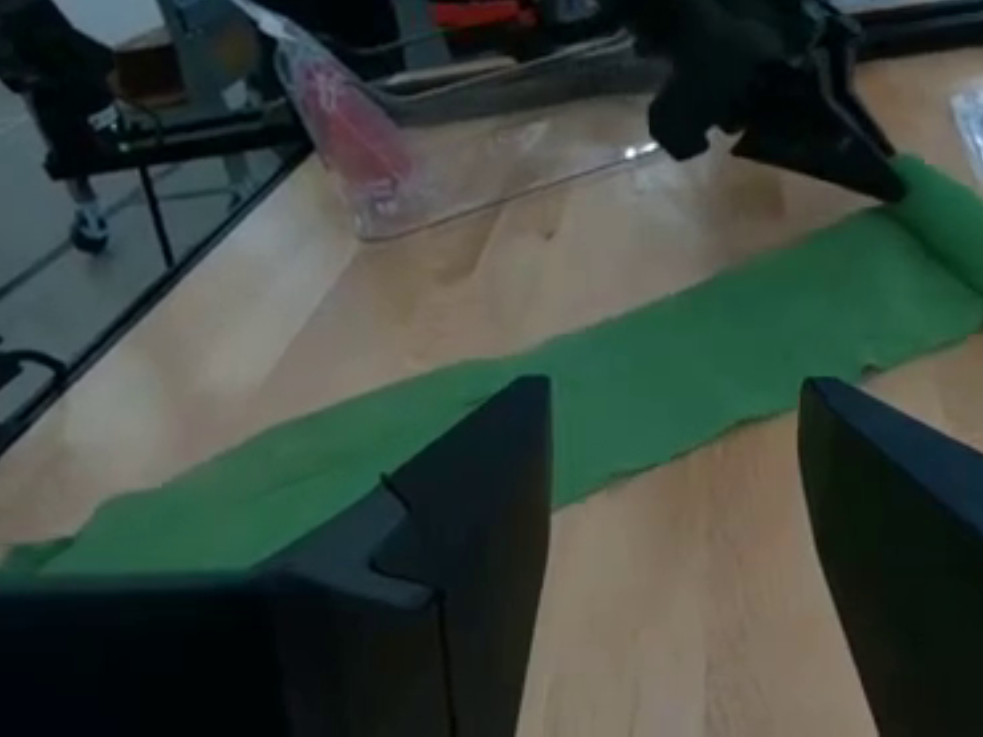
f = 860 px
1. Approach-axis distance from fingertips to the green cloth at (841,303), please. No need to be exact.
25 centimetres
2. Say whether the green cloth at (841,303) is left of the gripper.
no
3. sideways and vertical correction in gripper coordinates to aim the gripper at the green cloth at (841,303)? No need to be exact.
right by 10 centimetres, then down by 9 centimetres
